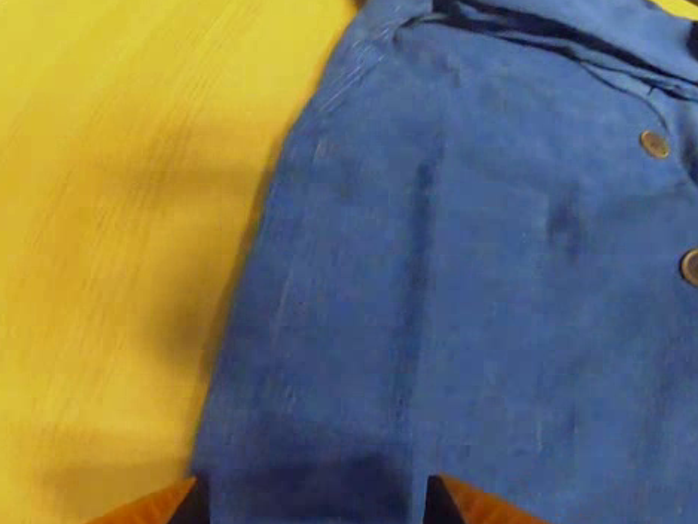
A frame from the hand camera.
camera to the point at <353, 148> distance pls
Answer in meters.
0.204 meters
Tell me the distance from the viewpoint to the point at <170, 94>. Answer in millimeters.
218 millimeters
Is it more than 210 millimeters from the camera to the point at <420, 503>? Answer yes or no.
No
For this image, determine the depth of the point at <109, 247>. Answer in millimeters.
176 millimeters
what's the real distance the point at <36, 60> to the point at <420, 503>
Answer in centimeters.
35.8 centimeters
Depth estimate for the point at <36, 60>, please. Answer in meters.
0.243 meters
